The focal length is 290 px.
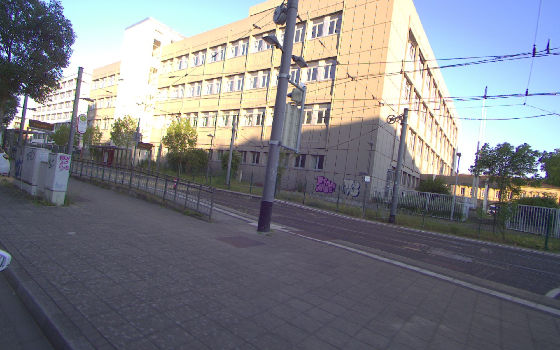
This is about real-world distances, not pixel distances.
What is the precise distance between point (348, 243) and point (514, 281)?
3.64 metres

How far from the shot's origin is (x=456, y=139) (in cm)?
6766

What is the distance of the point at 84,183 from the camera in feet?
49.7

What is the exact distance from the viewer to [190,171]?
36854 millimetres

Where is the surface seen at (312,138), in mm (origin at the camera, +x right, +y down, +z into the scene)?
(3354, -4575, 30534)

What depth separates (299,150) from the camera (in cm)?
886

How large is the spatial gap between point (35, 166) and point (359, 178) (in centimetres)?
2343

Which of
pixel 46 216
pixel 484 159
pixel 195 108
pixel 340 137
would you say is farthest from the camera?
pixel 195 108

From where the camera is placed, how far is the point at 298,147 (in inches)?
347

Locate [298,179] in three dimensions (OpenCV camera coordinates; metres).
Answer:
(1.88, -0.31, 31.06)

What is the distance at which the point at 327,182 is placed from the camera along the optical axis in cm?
2894

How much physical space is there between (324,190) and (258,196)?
32.2ft

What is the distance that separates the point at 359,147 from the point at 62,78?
22.5 meters

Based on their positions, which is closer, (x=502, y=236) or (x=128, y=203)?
(x=128, y=203)

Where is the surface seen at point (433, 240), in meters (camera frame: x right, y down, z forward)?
(6.13, 2.22, 11.55)

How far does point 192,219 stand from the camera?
9.00 meters

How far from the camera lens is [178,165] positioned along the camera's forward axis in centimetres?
3314

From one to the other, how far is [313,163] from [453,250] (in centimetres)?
2190

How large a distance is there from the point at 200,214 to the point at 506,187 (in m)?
16.7

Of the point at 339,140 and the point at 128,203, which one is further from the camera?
the point at 339,140

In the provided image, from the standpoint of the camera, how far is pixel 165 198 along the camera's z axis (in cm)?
1053

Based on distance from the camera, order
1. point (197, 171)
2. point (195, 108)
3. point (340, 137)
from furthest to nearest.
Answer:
point (195, 108)
point (197, 171)
point (340, 137)

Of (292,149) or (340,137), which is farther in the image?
(340,137)
